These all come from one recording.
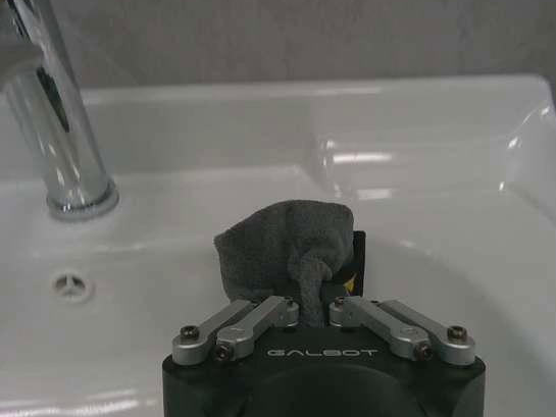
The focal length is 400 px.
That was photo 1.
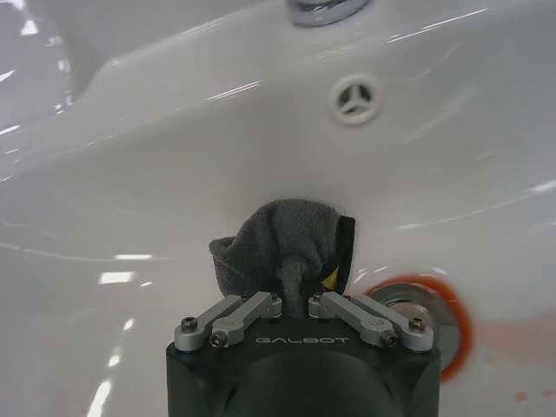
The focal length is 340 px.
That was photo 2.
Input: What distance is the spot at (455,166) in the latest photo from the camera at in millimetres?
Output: 209 mm
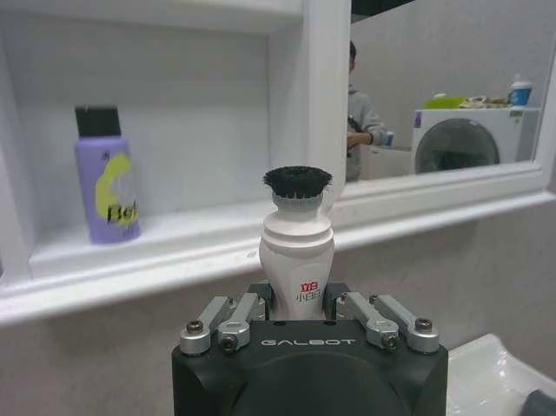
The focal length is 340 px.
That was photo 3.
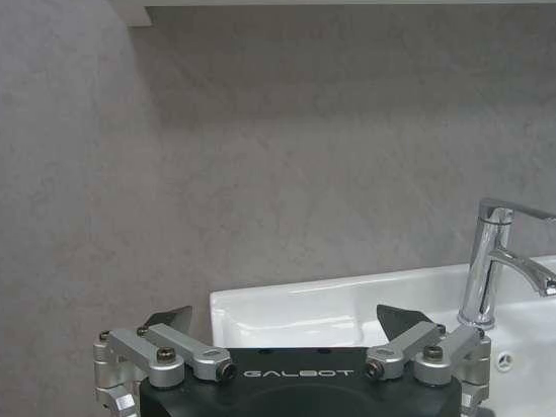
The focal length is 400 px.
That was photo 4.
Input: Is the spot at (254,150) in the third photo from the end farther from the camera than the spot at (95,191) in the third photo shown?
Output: No
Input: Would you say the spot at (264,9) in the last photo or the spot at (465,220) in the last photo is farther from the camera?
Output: The spot at (465,220) in the last photo
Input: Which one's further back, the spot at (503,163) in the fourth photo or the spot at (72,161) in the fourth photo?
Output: The spot at (503,163) in the fourth photo
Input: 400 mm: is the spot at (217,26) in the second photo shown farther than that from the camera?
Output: No
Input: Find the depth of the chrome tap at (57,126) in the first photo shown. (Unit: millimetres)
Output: 251 mm
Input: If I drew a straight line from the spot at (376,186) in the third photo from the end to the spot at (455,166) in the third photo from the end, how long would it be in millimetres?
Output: 48 mm
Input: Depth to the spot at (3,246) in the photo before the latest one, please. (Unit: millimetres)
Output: 247 mm
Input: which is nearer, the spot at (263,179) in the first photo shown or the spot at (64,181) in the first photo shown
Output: The spot at (64,181) in the first photo shown
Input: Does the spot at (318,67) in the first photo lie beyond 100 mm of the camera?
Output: Yes
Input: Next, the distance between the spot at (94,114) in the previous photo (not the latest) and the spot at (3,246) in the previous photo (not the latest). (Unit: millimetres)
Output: 120 mm
